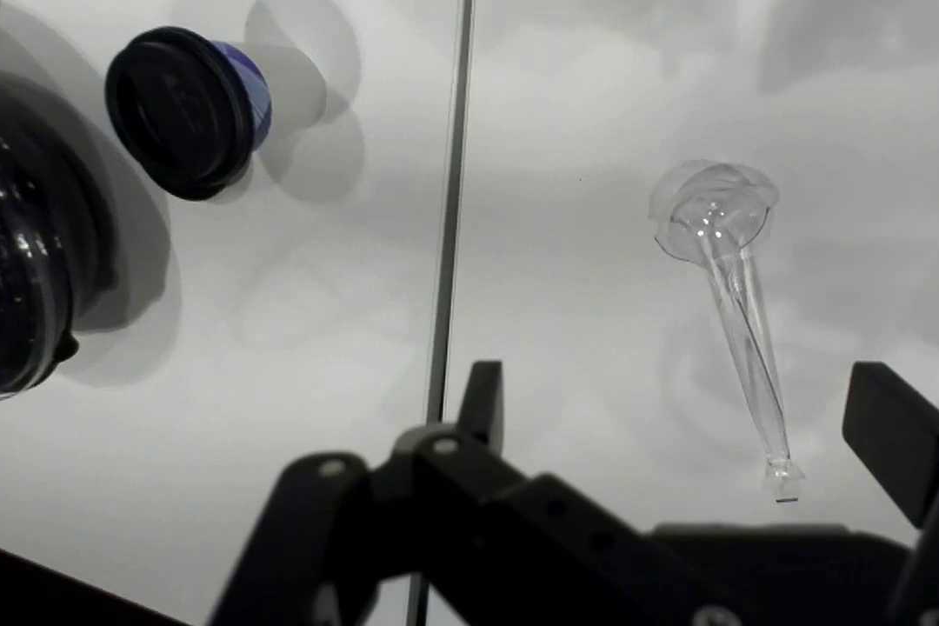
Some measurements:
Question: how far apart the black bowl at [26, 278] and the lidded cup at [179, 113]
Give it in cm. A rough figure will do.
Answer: Approximately 19 centimeters.

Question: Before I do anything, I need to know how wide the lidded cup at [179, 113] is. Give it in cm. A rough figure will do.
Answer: 8 centimeters

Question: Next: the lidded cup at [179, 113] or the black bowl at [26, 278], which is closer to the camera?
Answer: That would be the lidded cup.

